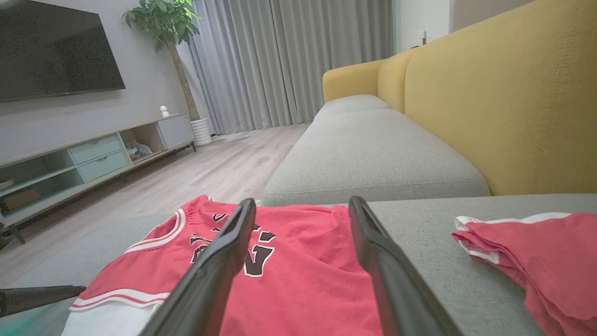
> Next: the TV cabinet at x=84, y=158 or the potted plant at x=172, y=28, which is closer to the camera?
The TV cabinet.
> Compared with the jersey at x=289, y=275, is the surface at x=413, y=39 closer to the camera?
No.
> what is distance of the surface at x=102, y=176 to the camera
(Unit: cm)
186.3cm.
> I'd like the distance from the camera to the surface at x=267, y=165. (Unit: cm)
194.1cm.
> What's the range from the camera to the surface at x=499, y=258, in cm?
19.6cm.
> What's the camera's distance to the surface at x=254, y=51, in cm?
335.5cm.
